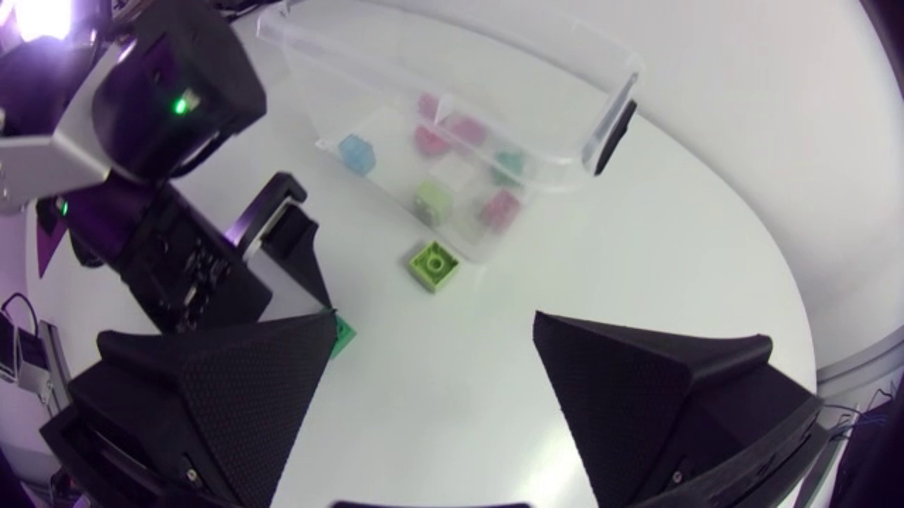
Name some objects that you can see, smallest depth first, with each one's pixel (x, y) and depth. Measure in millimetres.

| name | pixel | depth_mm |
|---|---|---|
| teal green block | [514, 162] | 134 |
| clear plastic bin | [462, 112] | 135 |
| pink block | [469, 130] | 138 |
| pink block | [428, 143] | 200 |
| pink block | [502, 210] | 204 |
| lime green toy block | [346, 333] | 239 |
| lime green toy block | [432, 203] | 264 |
| lime green toy block | [434, 265] | 278 |
| light blue block | [356, 153] | 293 |

